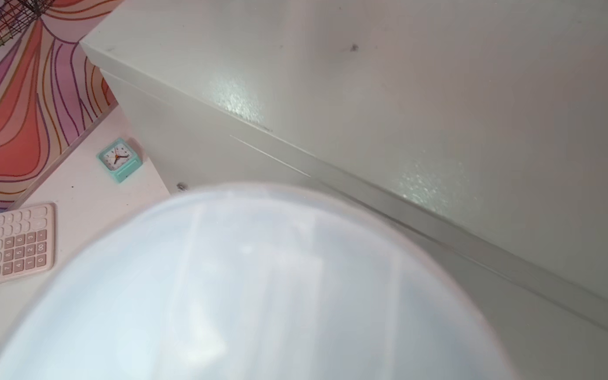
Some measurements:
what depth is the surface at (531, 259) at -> 0.153m
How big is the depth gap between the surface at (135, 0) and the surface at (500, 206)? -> 0.038m
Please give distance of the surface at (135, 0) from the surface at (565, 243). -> 0.287m
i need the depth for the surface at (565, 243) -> 0.159m
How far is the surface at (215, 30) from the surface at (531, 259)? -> 0.209m
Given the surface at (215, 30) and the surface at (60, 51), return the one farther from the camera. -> the surface at (60, 51)
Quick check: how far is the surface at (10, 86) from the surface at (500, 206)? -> 0.676m
